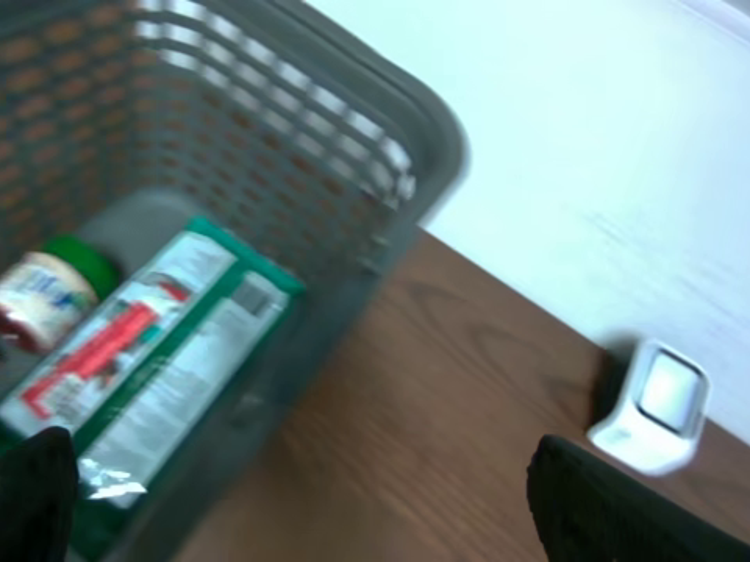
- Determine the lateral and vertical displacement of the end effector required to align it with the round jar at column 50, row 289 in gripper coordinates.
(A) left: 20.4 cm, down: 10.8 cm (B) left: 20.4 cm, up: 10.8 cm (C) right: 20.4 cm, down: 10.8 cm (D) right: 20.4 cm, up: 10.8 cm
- (A) left: 20.4 cm, down: 10.8 cm
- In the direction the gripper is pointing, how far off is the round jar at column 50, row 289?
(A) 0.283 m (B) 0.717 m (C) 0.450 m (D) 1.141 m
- (A) 0.283 m
